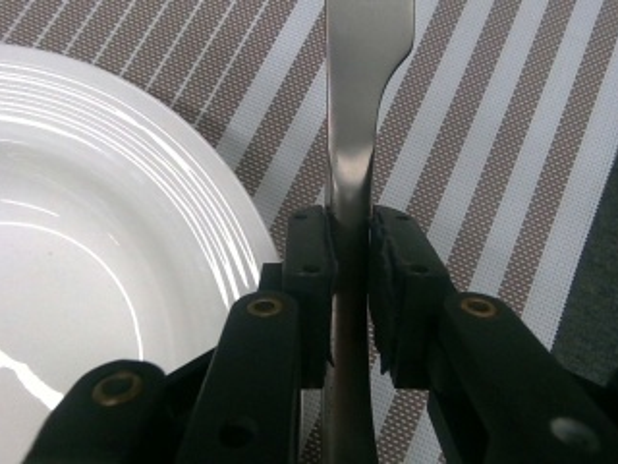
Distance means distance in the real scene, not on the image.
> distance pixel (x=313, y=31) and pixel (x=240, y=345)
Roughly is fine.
About 15 cm
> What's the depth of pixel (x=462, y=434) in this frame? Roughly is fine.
About 6 cm
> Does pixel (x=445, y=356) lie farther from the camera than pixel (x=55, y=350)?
Nope
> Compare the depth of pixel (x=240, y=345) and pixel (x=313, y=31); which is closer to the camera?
Pixel (x=240, y=345)
